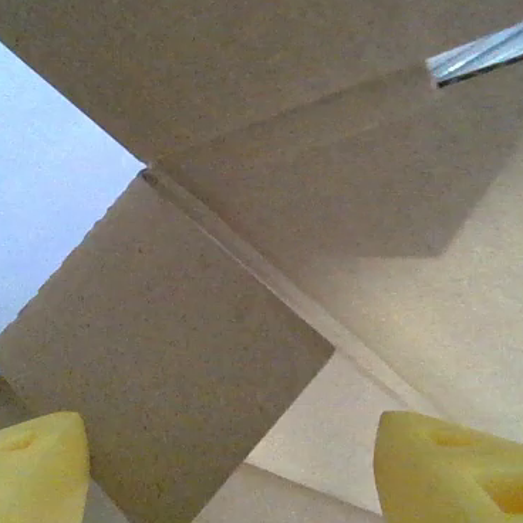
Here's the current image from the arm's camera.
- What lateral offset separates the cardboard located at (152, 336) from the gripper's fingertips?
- 0.013 m to the left
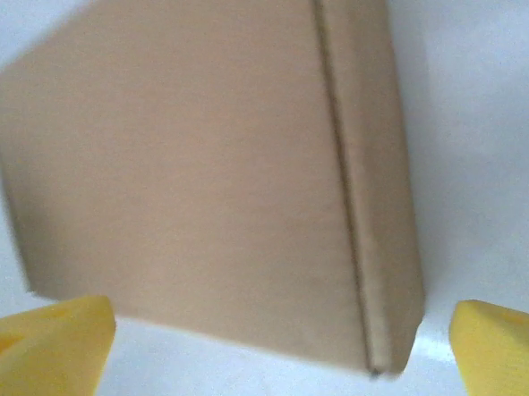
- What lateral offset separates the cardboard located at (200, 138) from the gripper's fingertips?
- 0.032 m to the left
